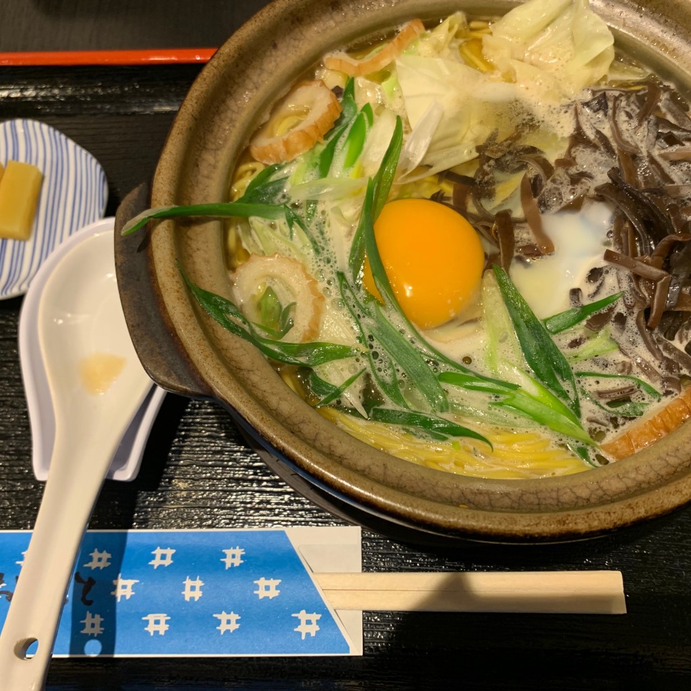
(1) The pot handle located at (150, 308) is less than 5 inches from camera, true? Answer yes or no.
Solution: No
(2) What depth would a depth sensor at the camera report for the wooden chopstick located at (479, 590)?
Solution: 8.8 inches
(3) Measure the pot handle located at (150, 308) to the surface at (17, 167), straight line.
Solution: 5.5 inches
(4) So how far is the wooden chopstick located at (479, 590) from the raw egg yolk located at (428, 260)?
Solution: 4.3 inches
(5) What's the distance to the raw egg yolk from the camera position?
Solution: 8.6 inches
